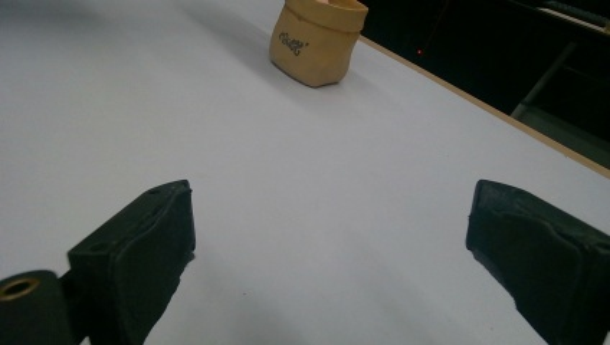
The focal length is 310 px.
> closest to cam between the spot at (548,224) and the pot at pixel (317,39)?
spot at (548,224)
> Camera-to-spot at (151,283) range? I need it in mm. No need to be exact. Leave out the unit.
67
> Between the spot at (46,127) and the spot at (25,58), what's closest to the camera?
spot at (46,127)
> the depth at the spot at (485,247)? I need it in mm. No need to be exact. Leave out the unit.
84
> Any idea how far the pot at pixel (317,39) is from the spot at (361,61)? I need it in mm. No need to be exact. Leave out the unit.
149
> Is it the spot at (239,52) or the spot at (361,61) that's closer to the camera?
spot at (239,52)
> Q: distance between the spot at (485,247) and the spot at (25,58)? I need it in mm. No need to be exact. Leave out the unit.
311
